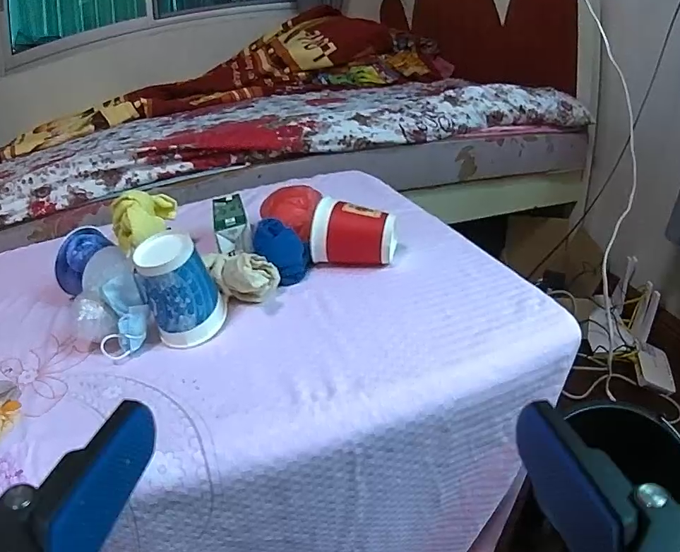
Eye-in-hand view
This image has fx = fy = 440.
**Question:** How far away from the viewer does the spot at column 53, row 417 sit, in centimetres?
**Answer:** 28.3 cm or so.

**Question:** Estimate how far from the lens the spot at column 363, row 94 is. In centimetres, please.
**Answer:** Close to 130.3 cm.

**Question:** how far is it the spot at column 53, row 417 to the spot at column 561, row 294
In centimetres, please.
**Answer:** Somewhere around 113.5 cm.

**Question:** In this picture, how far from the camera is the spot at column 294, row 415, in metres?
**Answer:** It's 0.286 m away.

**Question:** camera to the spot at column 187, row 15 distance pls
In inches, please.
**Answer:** 70.9 in, roughly.

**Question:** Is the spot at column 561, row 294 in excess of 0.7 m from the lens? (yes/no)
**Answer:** Yes

